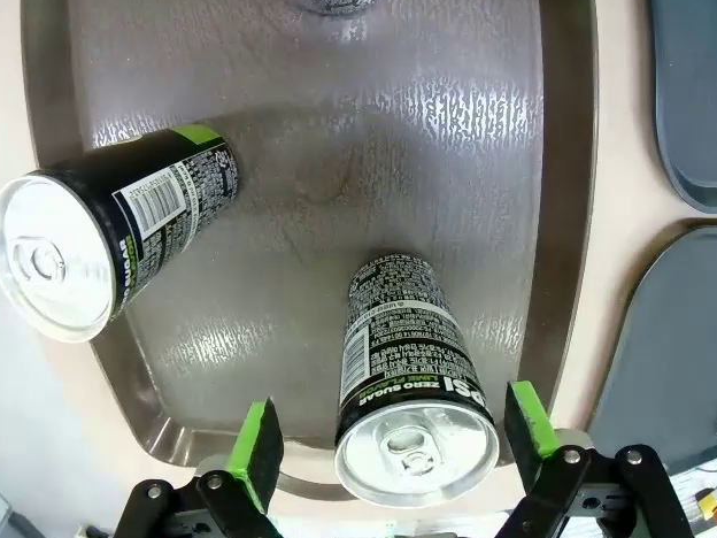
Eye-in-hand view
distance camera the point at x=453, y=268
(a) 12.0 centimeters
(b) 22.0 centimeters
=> b
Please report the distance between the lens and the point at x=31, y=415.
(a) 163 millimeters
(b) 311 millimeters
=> b
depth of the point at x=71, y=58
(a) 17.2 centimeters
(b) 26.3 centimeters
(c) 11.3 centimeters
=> a
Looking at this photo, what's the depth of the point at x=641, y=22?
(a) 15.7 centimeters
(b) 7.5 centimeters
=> a
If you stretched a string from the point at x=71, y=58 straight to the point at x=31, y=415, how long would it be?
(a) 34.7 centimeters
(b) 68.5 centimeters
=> a
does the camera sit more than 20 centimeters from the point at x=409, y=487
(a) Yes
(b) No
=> b
